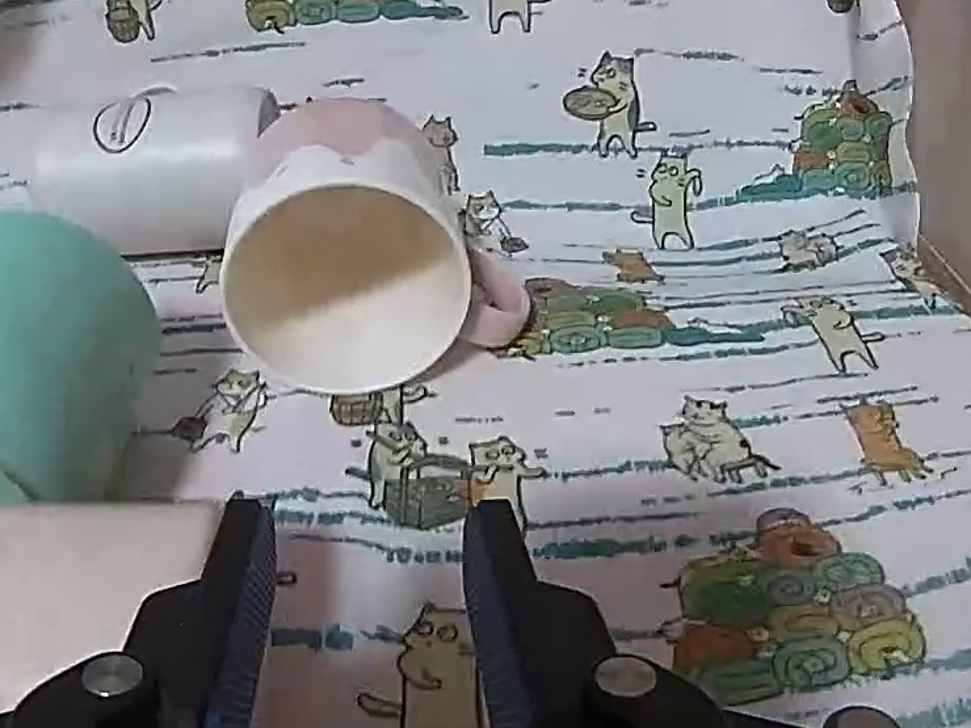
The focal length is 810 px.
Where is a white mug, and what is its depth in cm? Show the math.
Position in the image: (353, 278)
Endpoints: (235, 336), (447, 195)
Apparent span = sqrt((447 - 235)^2 + (336 - 195)^2) = 255 px
True span ≈ 8.6 cm
Depth = focal length * true span / apparent span = 810 * 8.6 / 255 = 27.3 cm
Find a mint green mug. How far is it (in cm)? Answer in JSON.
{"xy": [3, 373], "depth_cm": 19.5}
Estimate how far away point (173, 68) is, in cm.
41.1
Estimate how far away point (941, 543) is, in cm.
19.5
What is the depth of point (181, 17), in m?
0.40
